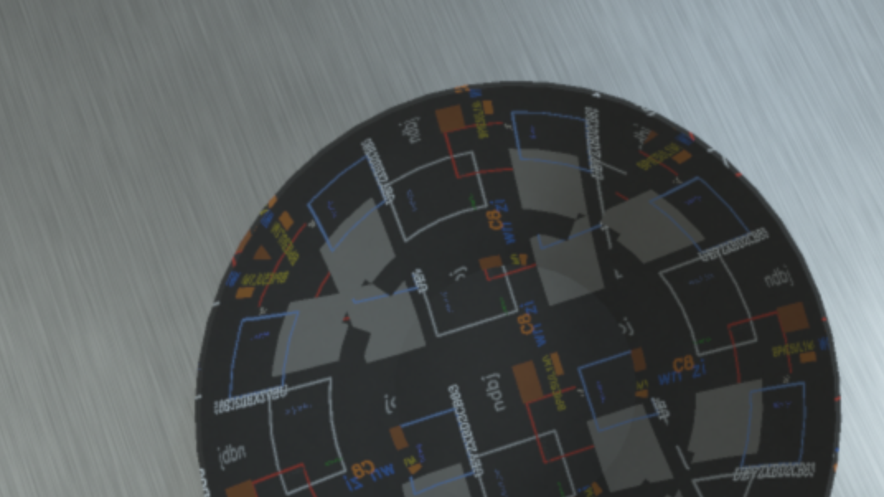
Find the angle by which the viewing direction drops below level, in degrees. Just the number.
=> 82
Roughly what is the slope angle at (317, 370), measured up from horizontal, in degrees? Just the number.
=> 56
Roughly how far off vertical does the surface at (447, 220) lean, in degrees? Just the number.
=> 38
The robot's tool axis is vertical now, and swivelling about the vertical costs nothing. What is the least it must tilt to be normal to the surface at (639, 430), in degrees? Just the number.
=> 47
